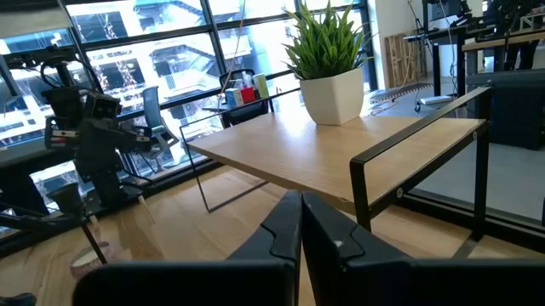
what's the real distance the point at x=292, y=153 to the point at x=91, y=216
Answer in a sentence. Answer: From the point at x=292, y=153 to the point at x=91, y=216 it is 565 millimeters.
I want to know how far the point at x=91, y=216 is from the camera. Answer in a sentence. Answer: The photo places the point at x=91, y=216 at a depth of 634 millimeters.
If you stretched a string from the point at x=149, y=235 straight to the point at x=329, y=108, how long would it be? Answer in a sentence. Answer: The estimated distance from the point at x=329, y=108 to the point at x=149, y=235 is 406 millimeters.
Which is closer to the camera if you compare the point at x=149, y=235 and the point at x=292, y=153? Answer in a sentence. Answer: Between the point at x=149, y=235 and the point at x=292, y=153, the one closer to the camera is the point at x=292, y=153.
